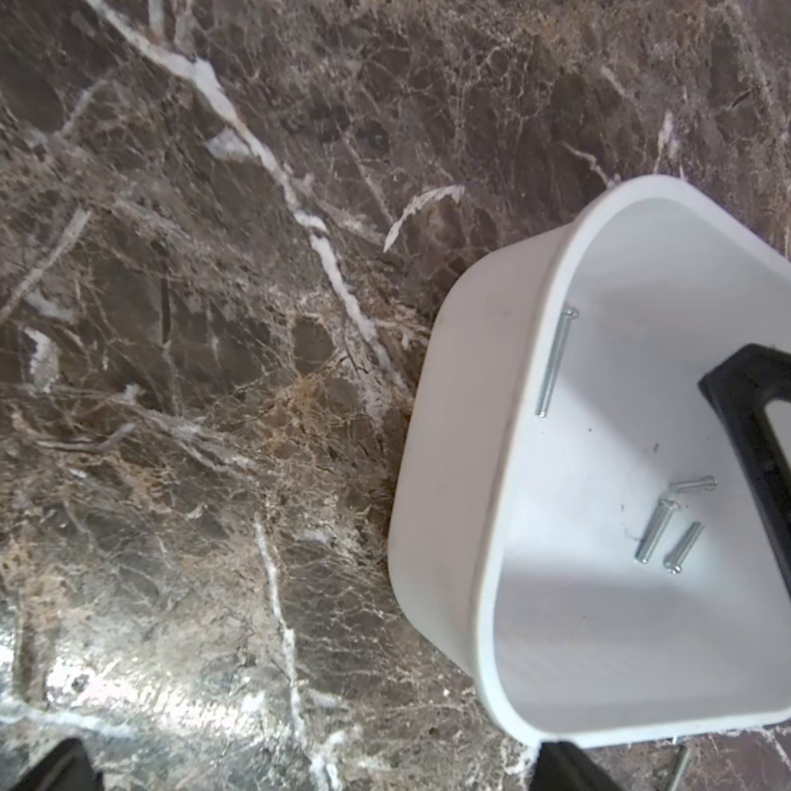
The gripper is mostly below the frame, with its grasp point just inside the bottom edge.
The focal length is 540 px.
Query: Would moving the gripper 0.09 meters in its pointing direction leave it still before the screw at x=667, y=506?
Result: yes
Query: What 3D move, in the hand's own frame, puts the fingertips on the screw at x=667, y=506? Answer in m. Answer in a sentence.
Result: Move the gripper 0.174 meters to the right, 0.050 meters down and 0.166 meters forward.
